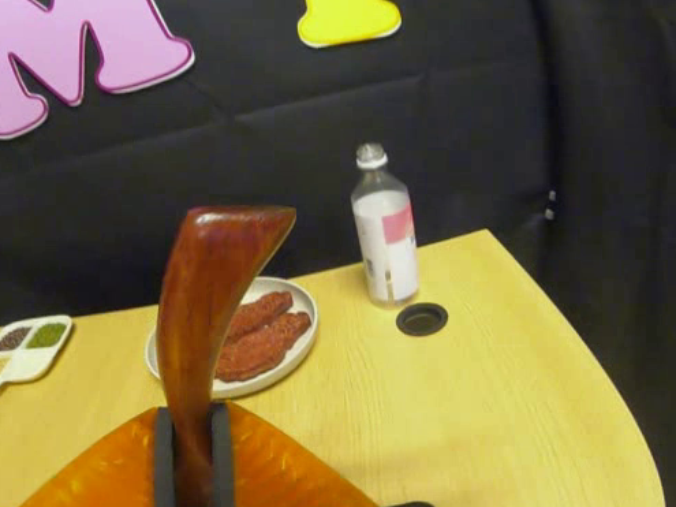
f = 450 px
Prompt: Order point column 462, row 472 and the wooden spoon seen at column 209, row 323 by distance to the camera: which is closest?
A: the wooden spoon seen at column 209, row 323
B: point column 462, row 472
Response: A

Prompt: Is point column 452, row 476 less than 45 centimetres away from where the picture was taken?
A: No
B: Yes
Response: B

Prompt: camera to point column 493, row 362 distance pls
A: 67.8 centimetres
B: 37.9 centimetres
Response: B

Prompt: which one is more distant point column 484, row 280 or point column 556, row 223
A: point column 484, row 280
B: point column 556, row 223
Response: B

